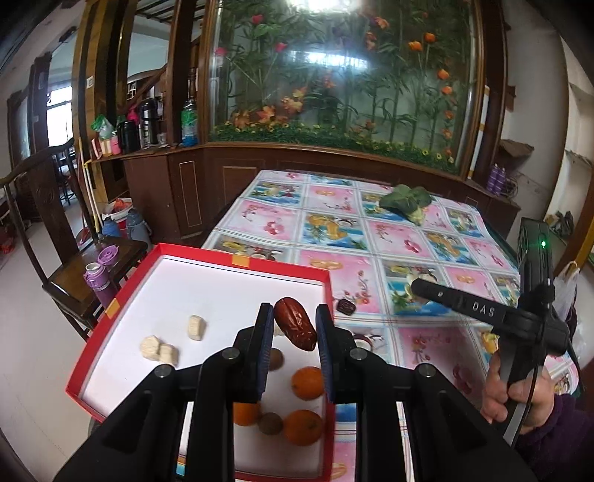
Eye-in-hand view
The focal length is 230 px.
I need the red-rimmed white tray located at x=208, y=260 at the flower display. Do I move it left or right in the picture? right
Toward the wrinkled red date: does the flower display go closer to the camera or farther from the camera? closer
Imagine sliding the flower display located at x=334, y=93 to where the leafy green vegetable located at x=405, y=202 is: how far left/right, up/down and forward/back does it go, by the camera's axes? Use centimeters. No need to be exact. 4 to the right; 82 down; 59 back
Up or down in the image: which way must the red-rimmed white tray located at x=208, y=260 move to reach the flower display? up
